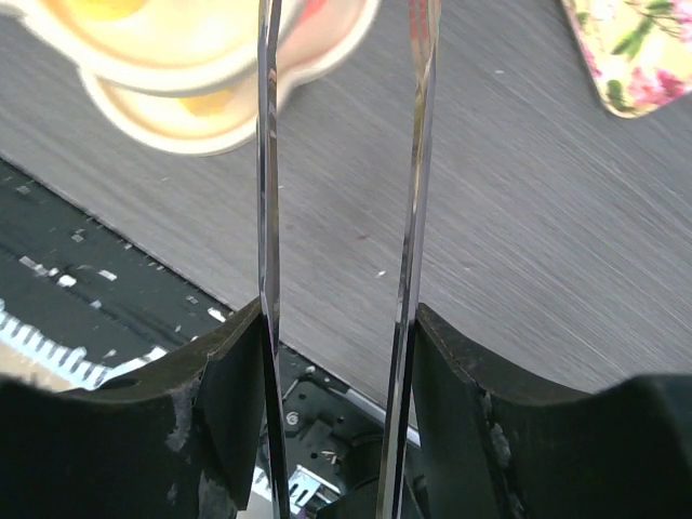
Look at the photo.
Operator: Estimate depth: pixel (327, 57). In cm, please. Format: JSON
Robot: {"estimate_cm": 32.5}
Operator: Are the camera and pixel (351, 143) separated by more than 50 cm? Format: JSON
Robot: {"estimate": false}
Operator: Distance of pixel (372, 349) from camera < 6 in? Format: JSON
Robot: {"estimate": false}
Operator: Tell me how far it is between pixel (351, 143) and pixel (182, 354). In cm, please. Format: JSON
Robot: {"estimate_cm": 28.1}
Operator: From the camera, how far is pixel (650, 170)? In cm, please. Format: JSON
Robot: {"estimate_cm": 36.6}
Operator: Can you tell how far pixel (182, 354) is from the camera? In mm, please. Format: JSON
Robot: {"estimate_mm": 93}
